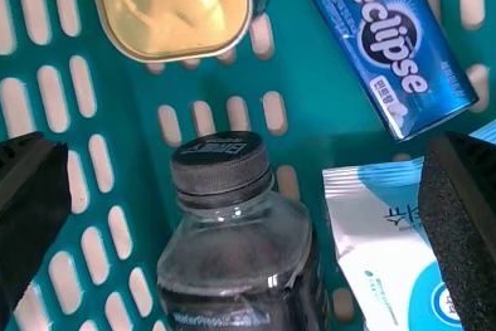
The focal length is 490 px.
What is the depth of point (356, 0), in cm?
18.9
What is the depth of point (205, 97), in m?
0.234
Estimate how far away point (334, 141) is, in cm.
23.1
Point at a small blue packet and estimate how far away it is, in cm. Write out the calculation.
Pixel: (380, 16)
Endpoints: (351, 64), (434, 15)
Span in pixels = √((434 − 351)² + (64 − 15)²) = 96 px
Real span ≈ 3.6 cm
Distance = focal length × real span ÷ span in pixels = 490 × 3.6 ÷ 96 = 18.4 cm
